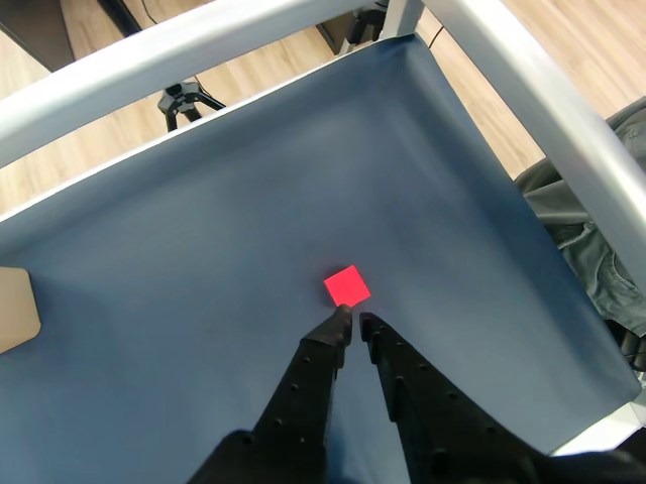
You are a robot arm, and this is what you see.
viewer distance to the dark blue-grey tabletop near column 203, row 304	0.19m.
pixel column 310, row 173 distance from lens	0.21m.
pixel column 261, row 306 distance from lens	0.19m.
